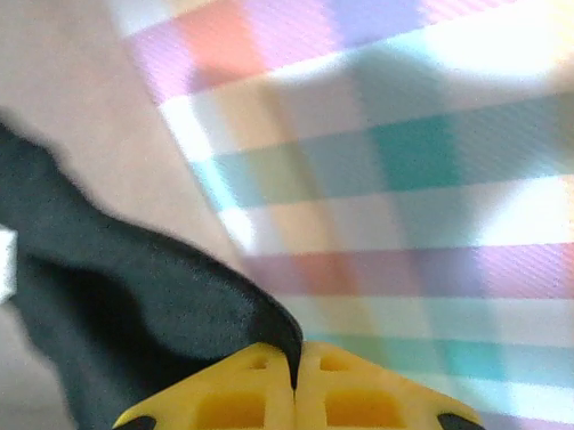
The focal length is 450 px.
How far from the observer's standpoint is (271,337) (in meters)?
0.095

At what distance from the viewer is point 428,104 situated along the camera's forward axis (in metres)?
0.442

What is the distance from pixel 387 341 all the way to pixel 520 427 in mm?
255

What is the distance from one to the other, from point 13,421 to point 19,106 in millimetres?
283

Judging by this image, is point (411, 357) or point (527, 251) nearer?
point (527, 251)

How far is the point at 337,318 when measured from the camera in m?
0.712

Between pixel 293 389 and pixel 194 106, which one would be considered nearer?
pixel 293 389

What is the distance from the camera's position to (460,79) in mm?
415

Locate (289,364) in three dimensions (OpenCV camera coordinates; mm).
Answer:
(0, 26, 80)

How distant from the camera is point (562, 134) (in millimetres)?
410

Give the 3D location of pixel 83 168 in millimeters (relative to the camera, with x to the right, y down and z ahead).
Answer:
(-213, -49, 469)

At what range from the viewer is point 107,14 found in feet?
1.659

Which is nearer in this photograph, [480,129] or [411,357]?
[480,129]

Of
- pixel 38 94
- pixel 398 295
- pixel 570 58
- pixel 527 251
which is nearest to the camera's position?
pixel 570 58

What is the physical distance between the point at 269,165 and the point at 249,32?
0.549 ft

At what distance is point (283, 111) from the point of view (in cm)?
51.2

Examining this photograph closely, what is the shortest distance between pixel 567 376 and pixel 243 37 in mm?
603

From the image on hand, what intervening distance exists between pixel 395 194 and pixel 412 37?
0.602 feet

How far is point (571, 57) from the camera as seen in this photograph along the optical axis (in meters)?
0.368

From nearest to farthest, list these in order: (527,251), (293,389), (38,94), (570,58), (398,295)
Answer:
1. (293,389)
2. (570,58)
3. (38,94)
4. (527,251)
5. (398,295)

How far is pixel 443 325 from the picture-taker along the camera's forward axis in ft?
2.071

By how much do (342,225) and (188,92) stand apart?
0.840 ft

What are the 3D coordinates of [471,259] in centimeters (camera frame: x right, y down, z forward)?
(22.3, 5.4, 54.0)
